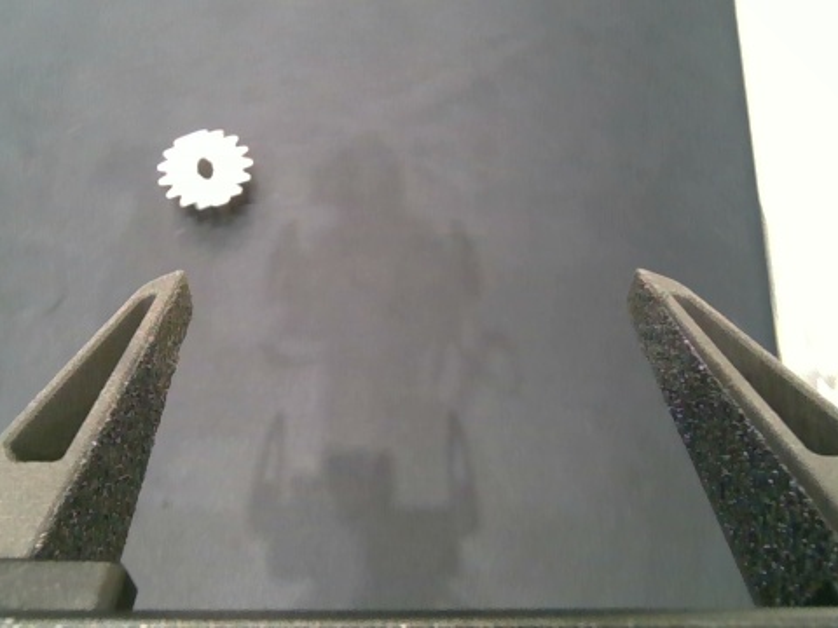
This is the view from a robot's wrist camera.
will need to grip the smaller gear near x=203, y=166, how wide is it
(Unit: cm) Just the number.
5.2
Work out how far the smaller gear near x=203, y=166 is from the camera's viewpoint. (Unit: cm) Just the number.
34.3
